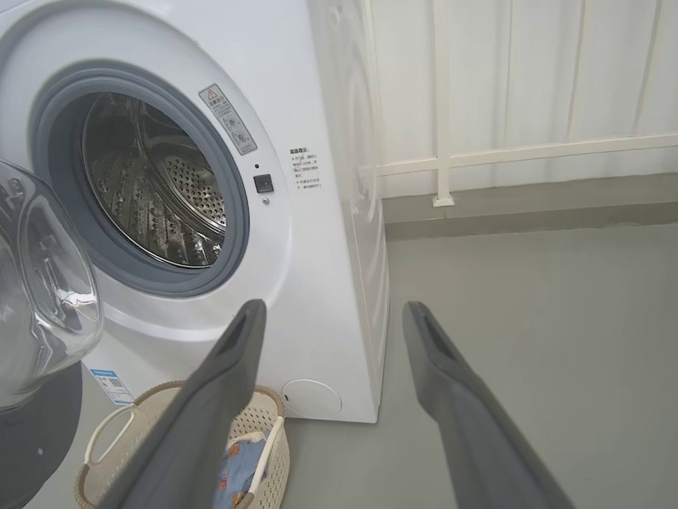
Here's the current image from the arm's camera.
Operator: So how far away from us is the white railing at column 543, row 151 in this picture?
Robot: 1198 mm.
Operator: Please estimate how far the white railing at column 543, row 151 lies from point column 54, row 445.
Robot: 1411 mm.
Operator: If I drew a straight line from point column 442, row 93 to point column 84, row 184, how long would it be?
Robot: 1026 mm.
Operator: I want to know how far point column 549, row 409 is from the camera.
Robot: 608 mm.
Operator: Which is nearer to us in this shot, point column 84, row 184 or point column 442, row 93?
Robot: Point column 84, row 184.
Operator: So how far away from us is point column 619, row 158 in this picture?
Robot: 1265 mm.
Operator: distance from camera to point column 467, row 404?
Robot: 70 mm.
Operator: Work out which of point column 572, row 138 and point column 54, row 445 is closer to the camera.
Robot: Point column 54, row 445.
